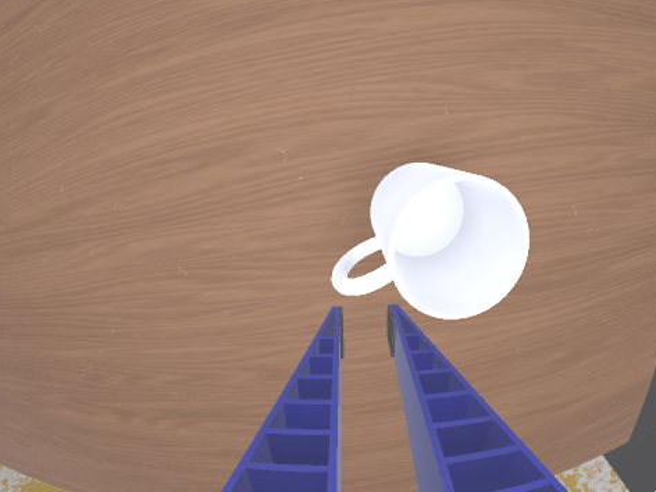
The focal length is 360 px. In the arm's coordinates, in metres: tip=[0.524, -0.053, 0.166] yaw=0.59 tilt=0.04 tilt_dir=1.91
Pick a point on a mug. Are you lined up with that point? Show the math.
Mug: at (441, 241)
Spot straight below the gripper: (352, 234)
Offset right in the picture ≈ 0.071 m
Offset up in the picture ≈ -0.007 m
Picture right, in the arm's axes = (cos(yaw), sin(yaw)) = (cos(0.59), sin(0.59)) = (0.831, 0.556)
Picture up, in the arm's axes = (-sin(yaw), cos(yaw)) = (-0.556, 0.831)
Move = offset right × picture right + offset up × picture up = 0.071 × (0.831, 0.556) + (-0.007) × (-0.556, 0.831) = (0.063, 0.034) m
Target = tip + move = (0.524, -0.053) + (0.063, 0.034) = (0.587, -0.019) m
Distance to move = √(0.063² + 0.034²) = 0.072 m
Lined up (within 0.02 m)? 0.072 ≥ 0.02, so no
